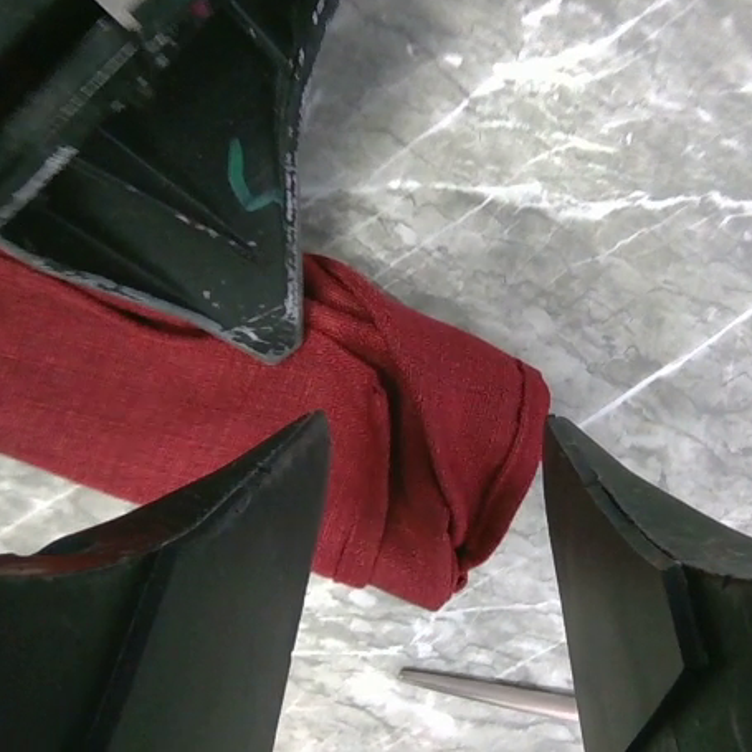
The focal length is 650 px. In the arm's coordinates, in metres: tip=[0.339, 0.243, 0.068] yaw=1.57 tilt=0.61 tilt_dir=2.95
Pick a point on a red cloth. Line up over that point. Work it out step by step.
Red cloth: pixel (37, 371)
Where the gripper would land: (422, 389)
Gap right in the picture ~ -0.103 m
Gap up in the picture ~ 0.006 m
Picture right, in the arm's axes = (cos(yaw), sin(yaw)) = (cos(1.57), sin(1.57)) = (0.001, 1.000)
Picture up, in the arm's axes = (-sin(yaw), cos(yaw)) = (-1.000, 0.001)
Move = gap right * picture right + gap up * picture up = -0.103 * (0.001, 1.000) + 0.006 * (-1.000, 0.001) = (-0.006, -0.103) m
Goal = tip + move = (0.339, 0.243) + (-0.006, -0.103) = (0.333, 0.140) m
Distance to move = sqrt((-0.006)**2 + (-0.103)**2) = 0.103 m
Lined up already (within 0.02 m)? 0.103 >= 0.02, so no
